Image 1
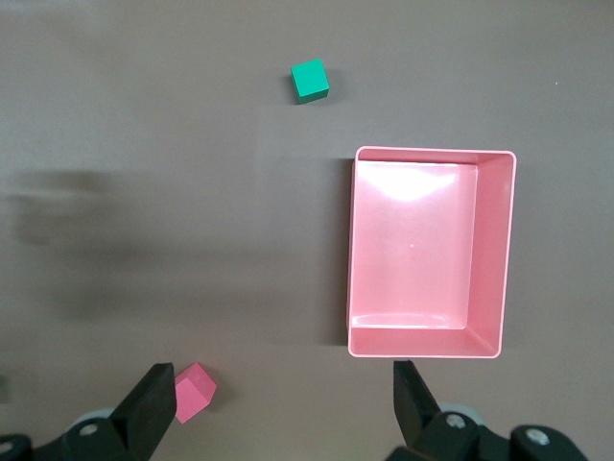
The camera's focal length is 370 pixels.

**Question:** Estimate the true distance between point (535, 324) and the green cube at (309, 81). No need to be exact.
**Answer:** 59 cm

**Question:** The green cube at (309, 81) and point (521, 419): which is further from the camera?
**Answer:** point (521, 419)

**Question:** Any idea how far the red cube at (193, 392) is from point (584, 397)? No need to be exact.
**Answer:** 72 cm

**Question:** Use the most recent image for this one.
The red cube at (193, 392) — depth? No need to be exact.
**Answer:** 61 cm

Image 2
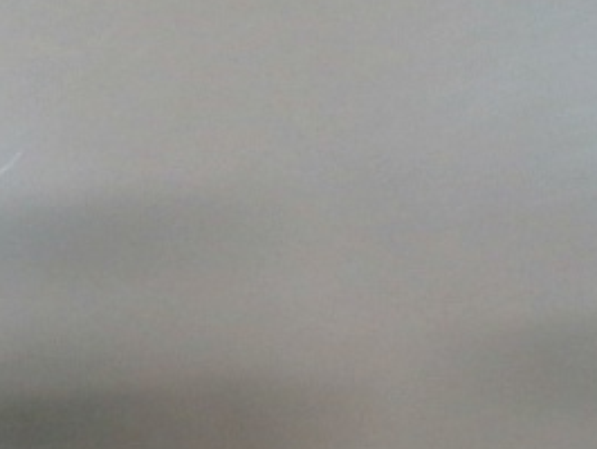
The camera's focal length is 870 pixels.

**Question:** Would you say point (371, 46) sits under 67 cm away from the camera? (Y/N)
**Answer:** Y

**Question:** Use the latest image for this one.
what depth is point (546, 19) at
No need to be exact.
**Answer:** 34 cm

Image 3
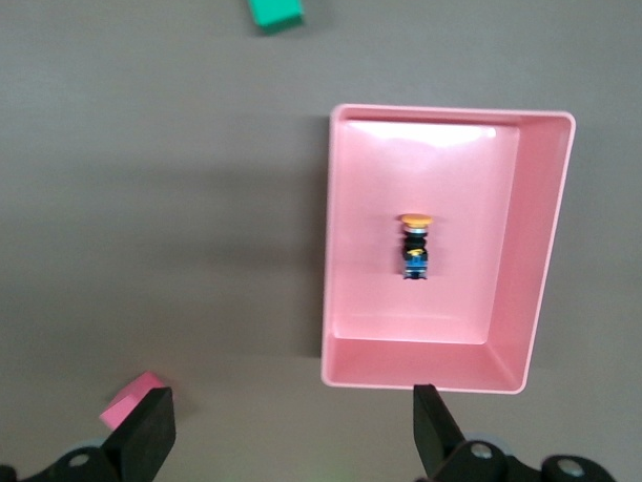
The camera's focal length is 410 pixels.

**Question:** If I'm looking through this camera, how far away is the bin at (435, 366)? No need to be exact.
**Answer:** 53 cm

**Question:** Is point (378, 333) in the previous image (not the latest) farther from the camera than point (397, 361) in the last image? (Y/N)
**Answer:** N

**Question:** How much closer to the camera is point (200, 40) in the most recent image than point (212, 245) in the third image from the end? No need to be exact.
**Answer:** 17 cm

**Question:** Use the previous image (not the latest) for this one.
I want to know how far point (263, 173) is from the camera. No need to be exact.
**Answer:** 35 cm

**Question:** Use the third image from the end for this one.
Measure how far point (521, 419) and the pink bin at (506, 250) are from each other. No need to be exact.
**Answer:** 36 cm

